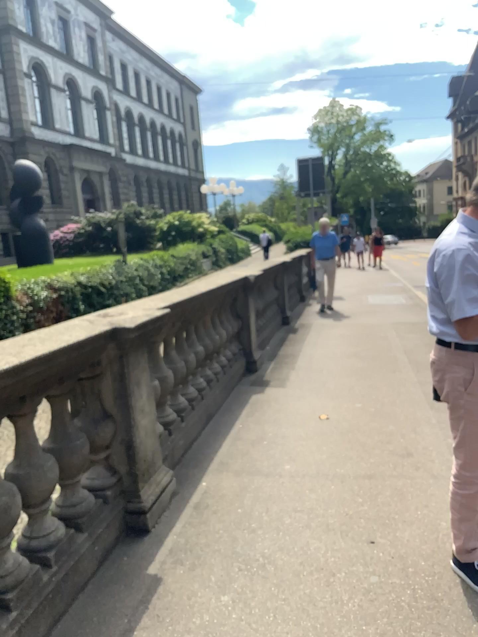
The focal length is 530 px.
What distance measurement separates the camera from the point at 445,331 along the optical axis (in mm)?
2041

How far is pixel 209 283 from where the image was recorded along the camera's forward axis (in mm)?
4102

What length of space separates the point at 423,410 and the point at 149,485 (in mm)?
2439

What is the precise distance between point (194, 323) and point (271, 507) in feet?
5.50

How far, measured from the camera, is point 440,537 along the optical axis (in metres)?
2.50

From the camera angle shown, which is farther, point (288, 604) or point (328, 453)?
point (328, 453)

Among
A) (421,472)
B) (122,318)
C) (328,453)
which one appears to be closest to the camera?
(122,318)

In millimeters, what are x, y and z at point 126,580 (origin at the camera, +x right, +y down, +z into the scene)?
(-465, 1124, 2238)

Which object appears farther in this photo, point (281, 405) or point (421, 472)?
point (281, 405)

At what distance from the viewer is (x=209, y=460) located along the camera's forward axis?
134 inches

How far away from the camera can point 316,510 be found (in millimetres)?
2789

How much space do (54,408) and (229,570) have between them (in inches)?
40.1

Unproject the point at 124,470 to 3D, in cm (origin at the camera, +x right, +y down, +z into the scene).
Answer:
(-56, 79, 266)

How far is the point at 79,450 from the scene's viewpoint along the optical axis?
2305mm

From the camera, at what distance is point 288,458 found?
3453mm

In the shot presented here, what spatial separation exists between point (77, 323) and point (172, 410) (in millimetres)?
1405

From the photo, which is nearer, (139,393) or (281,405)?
(139,393)

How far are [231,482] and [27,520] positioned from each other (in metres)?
1.31

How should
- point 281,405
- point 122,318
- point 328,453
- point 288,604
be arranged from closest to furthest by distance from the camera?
point 288,604, point 122,318, point 328,453, point 281,405

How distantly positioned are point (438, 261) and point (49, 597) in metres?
1.89

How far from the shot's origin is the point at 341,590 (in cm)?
216

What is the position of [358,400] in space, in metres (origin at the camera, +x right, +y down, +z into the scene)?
(1.03, 0.76, 4.56)

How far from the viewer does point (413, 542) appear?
2465 millimetres
